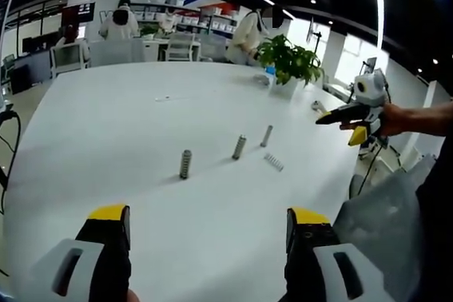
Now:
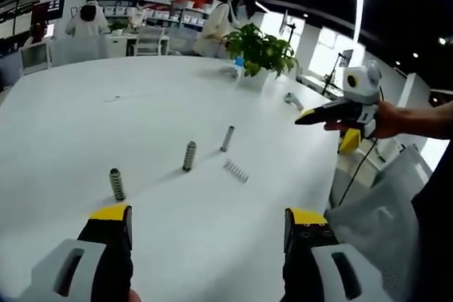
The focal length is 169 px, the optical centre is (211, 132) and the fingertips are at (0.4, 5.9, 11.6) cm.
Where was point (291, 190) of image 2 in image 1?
[319, 178]
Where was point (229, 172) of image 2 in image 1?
[268, 162]
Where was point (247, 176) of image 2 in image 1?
[283, 165]
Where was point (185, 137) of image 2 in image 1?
[231, 133]
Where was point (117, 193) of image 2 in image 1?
[183, 172]
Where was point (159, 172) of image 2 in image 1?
[211, 160]
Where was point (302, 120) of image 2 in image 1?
[321, 120]
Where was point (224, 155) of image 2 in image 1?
[264, 150]
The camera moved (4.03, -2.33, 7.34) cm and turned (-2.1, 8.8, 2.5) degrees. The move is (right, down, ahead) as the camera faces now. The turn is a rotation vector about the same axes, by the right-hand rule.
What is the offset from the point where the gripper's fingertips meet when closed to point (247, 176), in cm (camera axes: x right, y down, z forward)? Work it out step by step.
Match in image 1: (283, 165)
Lens distortion: too large to triangulate
Depth ≈ 31.1 cm
Right of the camera ≈ 6.9 cm
Down from the camera ≈ 8.4 cm
From the fingertips = (right, down, depth) - fingertips = (6.9, 8.4, 31.1) - (0.4, 5.9, 11.6) = (6.5, 2.5, 19.5) cm
Would the fingertips close on that exact spot? no
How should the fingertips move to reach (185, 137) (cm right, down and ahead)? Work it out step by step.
Match in image 1: (231, 133)
Lens distortion: small
Without the rotation = (231, 133) rotated by (2.1, -8.8, -2.5) degrees = (205, 127)
Disparity in x = 205 - 185 = 20 px
Pixels from centre = 205 - 211 = -6 px
Depth = (focal length * move right - pixels from centre * move ahead) / disparity = (169 * 4.03 - (-6) * 7.34) / 20 = (681.07 - (-44.04)) / 20 = 725.11 / 20 = 36.3 cm
Right of the camera = (x - centre x) * depth / focal length = (185 - 211) * 36.3 / 169 = -5.6 cm
Down from the camera = (y - centre y) * depth / focal length = (137 - 132) * 36.3 / 169 = 1.1 cm
From the fingertips = (right, down, depth) - fingertips = (-5.6, 1.1, 36.3) - (0.4, 5.9, 11.6) = (-6.0, -4.8, 24.7) cm
Would the fingertips close on that exact spot? no
